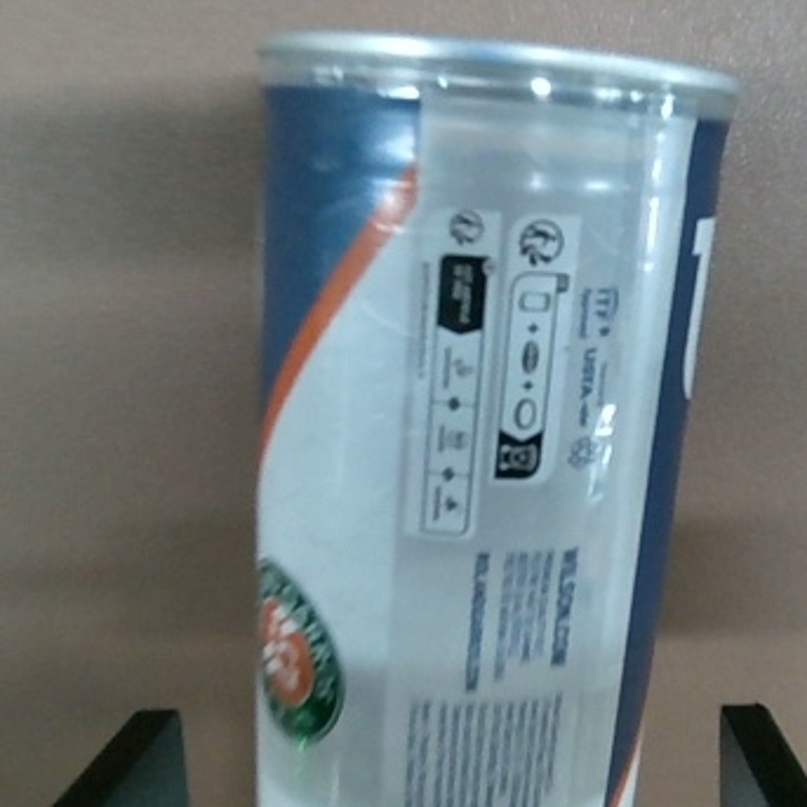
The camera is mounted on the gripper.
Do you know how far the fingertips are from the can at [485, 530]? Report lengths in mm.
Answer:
53
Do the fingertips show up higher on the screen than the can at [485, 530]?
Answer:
no
